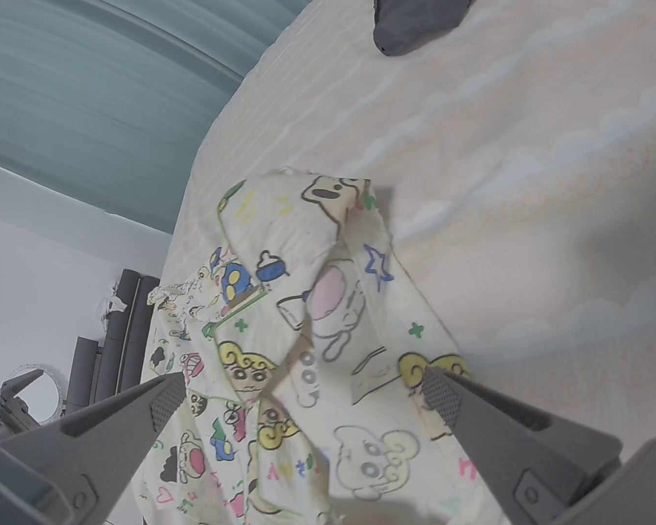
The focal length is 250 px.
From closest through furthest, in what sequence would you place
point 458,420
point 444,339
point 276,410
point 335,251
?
point 458,420 → point 444,339 → point 335,251 → point 276,410

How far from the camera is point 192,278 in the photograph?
39.4 cm

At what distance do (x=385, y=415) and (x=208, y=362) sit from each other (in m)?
0.22

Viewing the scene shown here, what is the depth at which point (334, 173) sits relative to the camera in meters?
0.21

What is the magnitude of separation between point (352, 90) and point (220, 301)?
0.29 metres

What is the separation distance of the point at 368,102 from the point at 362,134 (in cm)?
3.9

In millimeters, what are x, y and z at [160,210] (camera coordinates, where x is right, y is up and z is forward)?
(-1422, 441, 1834)

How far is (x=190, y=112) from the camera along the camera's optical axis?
45.93 inches

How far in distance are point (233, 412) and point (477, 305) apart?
0.21m

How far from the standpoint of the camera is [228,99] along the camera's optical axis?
1152 mm

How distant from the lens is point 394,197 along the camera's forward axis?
159mm

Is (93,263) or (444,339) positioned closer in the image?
(444,339)

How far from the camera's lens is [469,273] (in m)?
0.11

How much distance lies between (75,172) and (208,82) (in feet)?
4.49

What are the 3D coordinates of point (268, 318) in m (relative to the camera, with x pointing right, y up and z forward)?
(-0.036, -0.034, 0.149)

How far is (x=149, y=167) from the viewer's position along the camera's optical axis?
144.3cm

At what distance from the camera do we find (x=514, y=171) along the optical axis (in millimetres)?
107

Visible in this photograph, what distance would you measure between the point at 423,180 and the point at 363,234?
0.05m

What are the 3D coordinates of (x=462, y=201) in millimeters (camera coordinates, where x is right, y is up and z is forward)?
(72, 31, 125)

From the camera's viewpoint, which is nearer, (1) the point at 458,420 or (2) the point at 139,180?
(1) the point at 458,420

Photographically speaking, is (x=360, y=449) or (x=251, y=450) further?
(x=251, y=450)

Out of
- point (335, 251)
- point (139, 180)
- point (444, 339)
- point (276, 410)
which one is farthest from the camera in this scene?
point (139, 180)

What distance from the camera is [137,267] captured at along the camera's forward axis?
1.81 metres
